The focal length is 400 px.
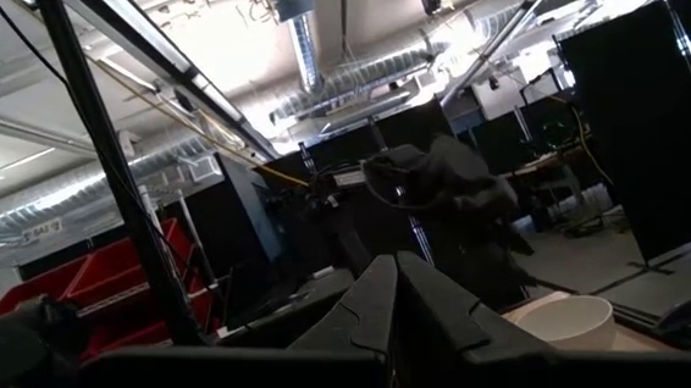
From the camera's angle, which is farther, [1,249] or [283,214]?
[1,249]

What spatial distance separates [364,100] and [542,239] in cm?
276.2

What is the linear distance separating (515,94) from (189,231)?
4.412m

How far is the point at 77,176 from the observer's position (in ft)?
12.350

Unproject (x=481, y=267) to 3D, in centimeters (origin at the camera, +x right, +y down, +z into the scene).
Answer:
(18.3, 9.9, 52.7)

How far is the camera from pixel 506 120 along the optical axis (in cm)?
501.1

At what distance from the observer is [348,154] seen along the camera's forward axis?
2.873 metres

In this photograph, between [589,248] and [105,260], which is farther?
[589,248]

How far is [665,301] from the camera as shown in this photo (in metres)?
2.284

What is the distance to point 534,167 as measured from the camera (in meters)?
4.680

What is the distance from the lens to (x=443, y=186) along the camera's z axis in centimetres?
51.3

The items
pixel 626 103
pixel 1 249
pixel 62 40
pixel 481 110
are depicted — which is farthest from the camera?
pixel 481 110

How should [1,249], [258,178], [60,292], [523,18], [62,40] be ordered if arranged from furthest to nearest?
[523,18]
[1,249]
[60,292]
[258,178]
[62,40]

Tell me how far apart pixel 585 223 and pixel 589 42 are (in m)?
2.001

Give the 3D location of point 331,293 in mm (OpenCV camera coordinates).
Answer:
(-40, 285, 1136)

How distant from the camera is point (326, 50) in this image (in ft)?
13.551

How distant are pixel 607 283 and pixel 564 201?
191.0cm

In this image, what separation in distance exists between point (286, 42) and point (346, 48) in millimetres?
899

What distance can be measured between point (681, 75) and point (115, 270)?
13.660 ft

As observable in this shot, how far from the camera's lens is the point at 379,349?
58 mm

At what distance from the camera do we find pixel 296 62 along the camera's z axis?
399.0 centimetres

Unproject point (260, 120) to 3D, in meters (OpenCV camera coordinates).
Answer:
(-0.888, -0.774, 4.204)

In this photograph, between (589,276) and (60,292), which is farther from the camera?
(589,276)
